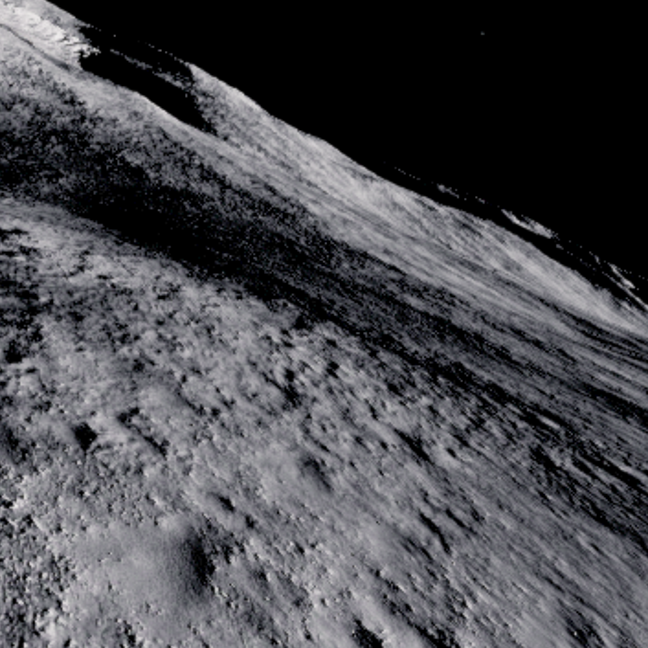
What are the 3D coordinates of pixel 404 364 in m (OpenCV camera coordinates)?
(3.15, 1.59, 25.62)

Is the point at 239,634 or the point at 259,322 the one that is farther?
the point at 259,322

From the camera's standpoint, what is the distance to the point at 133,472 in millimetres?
7199

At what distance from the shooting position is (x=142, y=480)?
7.14m

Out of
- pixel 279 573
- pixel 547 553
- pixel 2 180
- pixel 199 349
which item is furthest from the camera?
pixel 2 180

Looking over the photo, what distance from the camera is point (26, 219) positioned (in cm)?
2835

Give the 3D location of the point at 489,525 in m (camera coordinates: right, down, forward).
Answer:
(2.87, 3.61, 11.67)

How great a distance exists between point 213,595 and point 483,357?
32910mm

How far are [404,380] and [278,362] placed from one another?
681 cm

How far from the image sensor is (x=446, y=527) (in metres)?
10.6

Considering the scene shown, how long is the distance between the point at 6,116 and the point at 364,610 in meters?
81.0

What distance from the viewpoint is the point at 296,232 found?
238 ft

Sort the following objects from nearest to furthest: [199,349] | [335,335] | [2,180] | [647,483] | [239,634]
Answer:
[239,634]
[199,349]
[647,483]
[335,335]
[2,180]

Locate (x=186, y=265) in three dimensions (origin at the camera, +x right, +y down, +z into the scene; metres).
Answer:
(-7.98, -3.38, 32.57)

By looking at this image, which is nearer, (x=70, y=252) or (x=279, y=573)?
(x=279, y=573)

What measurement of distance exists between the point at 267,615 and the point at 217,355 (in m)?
9.23

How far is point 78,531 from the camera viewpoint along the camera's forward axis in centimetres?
562

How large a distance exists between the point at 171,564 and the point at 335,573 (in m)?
2.25

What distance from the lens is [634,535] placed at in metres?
15.2

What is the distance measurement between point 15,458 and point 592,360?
61.1 metres

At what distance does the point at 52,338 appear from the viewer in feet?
34.1

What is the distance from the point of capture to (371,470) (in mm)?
11564
